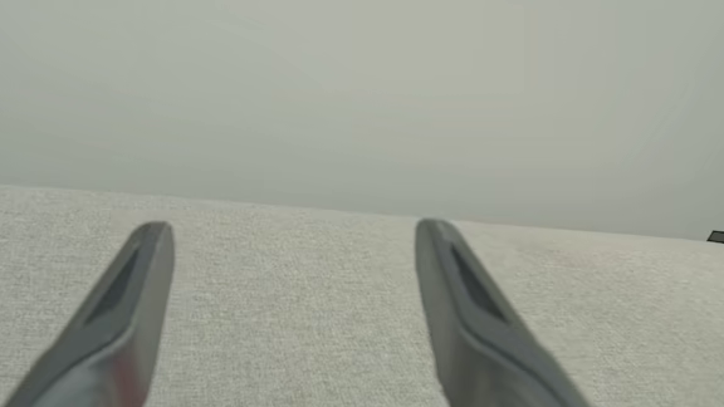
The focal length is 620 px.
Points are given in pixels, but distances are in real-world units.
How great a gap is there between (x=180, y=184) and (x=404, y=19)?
307 mm

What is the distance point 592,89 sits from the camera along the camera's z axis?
0.750 meters

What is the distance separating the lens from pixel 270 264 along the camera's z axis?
0.394 metres

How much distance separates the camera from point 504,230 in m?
0.569

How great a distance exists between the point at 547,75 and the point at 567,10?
0.240ft

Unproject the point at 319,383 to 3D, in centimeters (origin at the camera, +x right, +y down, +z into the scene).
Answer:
(-2.1, 9.0, 30.8)

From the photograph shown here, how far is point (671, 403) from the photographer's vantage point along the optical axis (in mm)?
378

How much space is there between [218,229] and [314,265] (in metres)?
0.074

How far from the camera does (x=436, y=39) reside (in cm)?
67.6

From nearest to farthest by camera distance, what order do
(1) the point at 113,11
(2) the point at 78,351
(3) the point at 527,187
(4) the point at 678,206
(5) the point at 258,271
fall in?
(2) the point at 78,351 < (5) the point at 258,271 < (1) the point at 113,11 < (3) the point at 527,187 < (4) the point at 678,206

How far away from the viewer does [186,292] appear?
343mm

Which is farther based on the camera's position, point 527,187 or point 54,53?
point 527,187

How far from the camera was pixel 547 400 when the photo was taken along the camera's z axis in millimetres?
74

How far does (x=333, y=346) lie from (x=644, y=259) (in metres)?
0.365

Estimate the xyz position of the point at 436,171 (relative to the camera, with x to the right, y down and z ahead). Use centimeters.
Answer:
(8.7, -3.9, 75.9)

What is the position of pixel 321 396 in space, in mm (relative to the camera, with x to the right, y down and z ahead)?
(-20, 94, 300)

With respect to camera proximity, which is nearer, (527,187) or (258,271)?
(258,271)

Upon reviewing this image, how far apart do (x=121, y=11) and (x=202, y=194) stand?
0.225 meters

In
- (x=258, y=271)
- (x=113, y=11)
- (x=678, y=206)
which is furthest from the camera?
(x=678, y=206)

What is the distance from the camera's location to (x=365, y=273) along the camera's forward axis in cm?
41.7

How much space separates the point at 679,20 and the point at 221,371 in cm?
66.6

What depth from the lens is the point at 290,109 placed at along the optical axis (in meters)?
0.679

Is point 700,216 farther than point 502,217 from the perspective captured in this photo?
Yes
